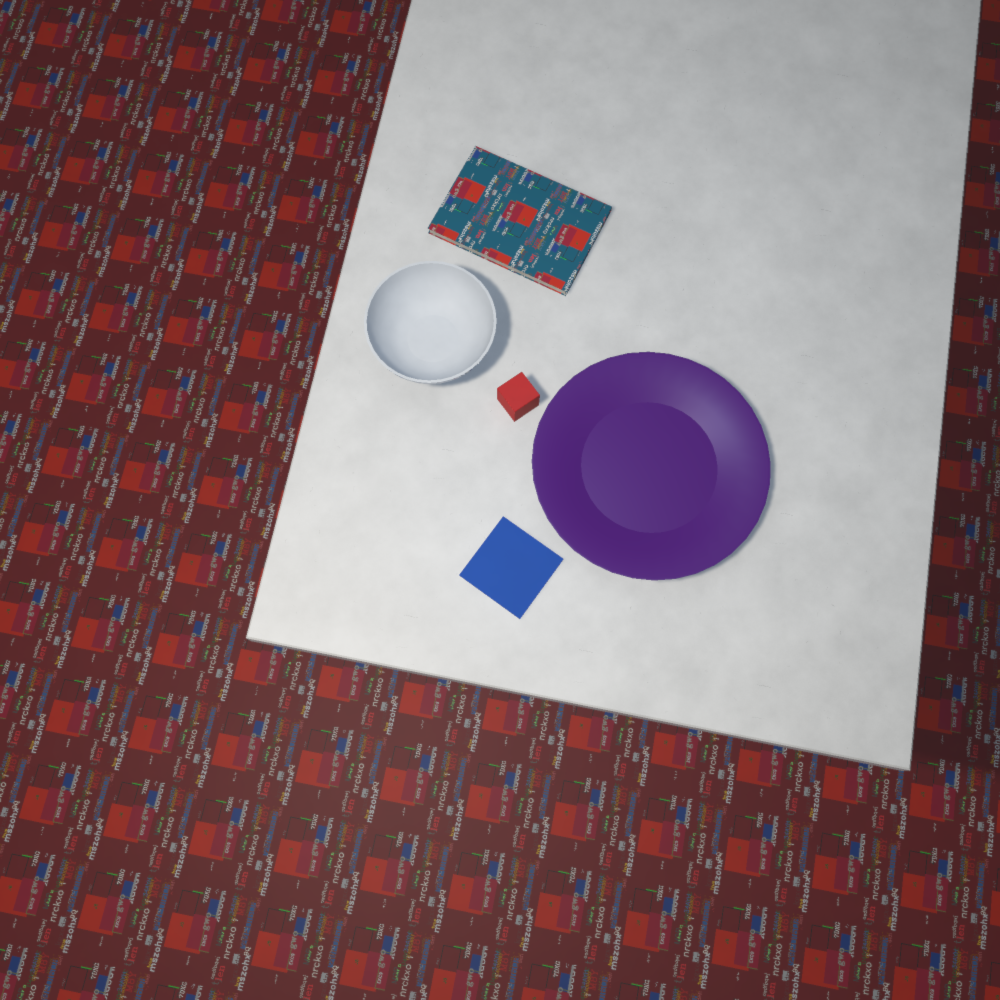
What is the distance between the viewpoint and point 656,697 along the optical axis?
1141 millimetres

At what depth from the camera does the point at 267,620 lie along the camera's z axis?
1.161 m

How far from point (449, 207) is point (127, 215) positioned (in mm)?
1181

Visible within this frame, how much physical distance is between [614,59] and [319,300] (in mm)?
958

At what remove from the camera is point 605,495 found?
1.196 metres

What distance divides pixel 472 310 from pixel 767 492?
39.9 cm

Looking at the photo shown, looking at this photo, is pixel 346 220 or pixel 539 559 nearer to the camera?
pixel 539 559

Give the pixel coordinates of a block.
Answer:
(518,396)

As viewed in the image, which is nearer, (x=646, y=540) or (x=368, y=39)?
(x=646, y=540)

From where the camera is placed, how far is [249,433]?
2.070 m

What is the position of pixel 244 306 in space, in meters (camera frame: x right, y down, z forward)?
(-0.518, -0.392, 2.140)

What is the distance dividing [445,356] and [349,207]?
108.6 cm

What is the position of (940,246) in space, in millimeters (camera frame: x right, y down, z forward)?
(535, -308, 1283)

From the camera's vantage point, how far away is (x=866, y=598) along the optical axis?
3.839 feet

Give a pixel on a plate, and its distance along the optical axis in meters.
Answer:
[651, 466], 1.205 meters

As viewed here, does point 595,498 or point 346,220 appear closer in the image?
point 595,498

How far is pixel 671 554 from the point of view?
1.170m

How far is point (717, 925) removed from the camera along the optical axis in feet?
6.029

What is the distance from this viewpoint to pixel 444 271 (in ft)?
4.024
